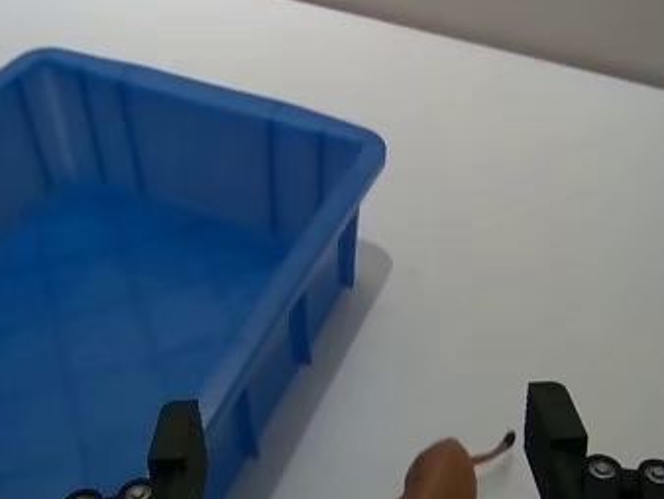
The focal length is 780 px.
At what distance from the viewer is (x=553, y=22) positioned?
0.48m

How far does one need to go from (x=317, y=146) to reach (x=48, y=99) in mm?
136

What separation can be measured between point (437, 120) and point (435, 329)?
15.6 centimetres

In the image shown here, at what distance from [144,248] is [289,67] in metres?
0.17

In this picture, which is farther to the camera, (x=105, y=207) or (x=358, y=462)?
(x=105, y=207)

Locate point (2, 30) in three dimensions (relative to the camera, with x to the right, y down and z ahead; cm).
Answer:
(-21.7, -14.5, 50.5)

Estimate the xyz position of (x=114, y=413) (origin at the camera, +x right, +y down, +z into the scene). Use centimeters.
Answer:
(-8.4, 6.3, 30.1)

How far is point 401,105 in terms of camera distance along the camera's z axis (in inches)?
17.95

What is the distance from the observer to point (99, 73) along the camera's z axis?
344 millimetres

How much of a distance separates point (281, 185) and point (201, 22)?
0.22 m

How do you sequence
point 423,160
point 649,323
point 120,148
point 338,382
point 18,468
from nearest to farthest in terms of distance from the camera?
point 18,468, point 338,382, point 649,323, point 120,148, point 423,160

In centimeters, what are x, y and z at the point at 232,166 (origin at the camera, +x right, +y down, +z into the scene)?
(-4.5, -3.8, 34.9)

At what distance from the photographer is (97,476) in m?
0.28

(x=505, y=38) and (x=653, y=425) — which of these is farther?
(x=505, y=38)

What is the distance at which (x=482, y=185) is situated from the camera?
40.4 cm

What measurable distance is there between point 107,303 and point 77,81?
0.10 m

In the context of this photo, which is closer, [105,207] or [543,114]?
[105,207]

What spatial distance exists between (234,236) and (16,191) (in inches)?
4.08

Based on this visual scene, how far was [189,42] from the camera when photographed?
49.9 cm

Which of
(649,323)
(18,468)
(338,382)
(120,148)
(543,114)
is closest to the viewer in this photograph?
(18,468)

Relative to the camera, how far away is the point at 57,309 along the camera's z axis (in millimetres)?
335

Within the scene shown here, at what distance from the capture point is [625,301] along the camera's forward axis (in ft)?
1.14

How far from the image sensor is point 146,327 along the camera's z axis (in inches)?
13.01
